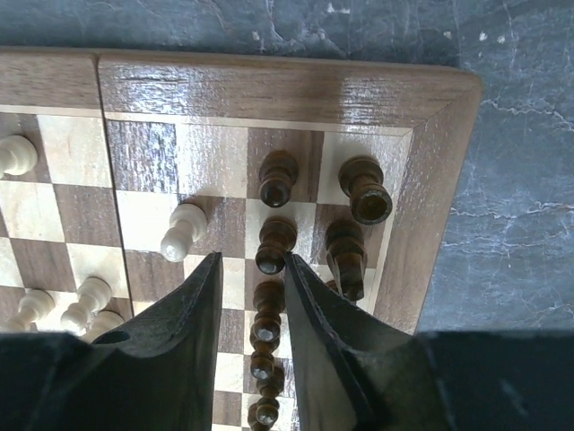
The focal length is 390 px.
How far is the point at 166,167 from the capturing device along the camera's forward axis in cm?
15.9

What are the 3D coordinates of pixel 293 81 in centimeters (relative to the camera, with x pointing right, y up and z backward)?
(0.2, 4.9, -14.3)

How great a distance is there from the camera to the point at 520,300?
0.701ft

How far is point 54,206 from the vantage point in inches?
6.68

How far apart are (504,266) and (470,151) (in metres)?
0.067

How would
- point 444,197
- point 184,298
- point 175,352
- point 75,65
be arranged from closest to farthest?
1. point 175,352
2. point 184,298
3. point 75,65
4. point 444,197

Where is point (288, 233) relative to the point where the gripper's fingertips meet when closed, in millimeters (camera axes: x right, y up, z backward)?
(14, 10, -16)

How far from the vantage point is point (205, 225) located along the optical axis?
168mm

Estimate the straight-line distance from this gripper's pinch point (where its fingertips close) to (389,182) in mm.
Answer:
64

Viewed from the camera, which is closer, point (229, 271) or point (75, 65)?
point (75, 65)

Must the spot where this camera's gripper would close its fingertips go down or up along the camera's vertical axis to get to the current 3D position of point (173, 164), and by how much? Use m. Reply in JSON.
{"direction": "up", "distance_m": 0.039}

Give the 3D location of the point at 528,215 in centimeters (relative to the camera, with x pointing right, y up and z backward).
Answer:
(11.5, 0.0, -19.2)

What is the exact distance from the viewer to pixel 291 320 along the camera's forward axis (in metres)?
0.125

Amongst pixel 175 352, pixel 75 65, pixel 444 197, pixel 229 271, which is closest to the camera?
pixel 175 352

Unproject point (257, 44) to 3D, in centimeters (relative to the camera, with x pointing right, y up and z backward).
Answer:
(-1.2, 7.2, -16.1)

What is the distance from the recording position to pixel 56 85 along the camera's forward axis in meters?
0.146

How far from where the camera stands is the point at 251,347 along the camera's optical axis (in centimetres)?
20.4

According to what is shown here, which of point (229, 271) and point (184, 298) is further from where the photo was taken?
point (229, 271)

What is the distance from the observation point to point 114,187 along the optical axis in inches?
6.47

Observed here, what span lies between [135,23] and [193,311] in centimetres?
13.2

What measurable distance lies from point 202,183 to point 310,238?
0.053 meters

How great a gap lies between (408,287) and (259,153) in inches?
3.66

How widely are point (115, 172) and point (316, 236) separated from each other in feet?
0.300

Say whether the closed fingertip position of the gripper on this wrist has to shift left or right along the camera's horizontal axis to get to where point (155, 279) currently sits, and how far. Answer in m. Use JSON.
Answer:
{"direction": "left", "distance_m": 0.052}

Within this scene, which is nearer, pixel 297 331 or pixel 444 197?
pixel 297 331

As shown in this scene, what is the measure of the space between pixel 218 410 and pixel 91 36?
211 millimetres

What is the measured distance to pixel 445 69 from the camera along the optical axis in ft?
0.474
